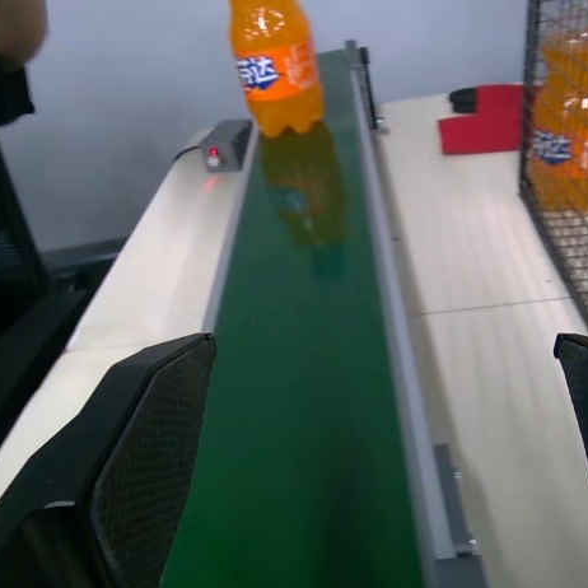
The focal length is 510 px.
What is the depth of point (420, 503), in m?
0.150
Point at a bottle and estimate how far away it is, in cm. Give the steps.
Location: (273, 50)
Endpoints: (240, 72), (315, 57)
Size in the image = sqrt((315 - 240)^2 + (72 - 57)^2) = 76 px
True size ≈ 5.9 cm
Depth = focal length * true size / size in the image = 510 * 5.9 / 76 = 39.6 cm
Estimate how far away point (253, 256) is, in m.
0.272
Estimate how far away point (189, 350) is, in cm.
8.9
